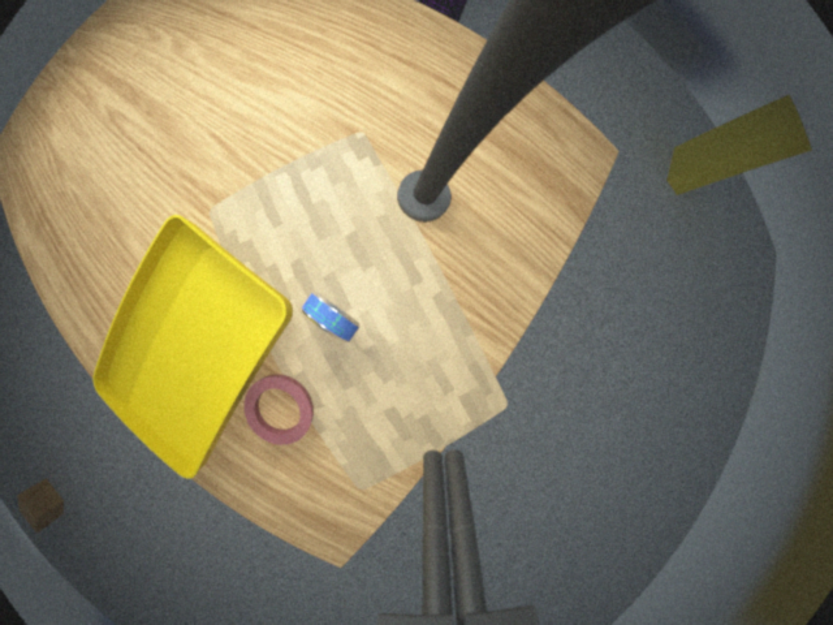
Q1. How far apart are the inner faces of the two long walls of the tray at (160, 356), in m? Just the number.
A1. 0.269

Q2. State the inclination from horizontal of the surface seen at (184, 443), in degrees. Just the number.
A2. 0

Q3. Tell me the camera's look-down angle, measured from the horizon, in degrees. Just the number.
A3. 80

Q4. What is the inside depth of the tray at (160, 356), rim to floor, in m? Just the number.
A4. 0.044

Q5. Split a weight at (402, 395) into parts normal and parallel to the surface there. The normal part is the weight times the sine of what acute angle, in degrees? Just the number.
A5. 90

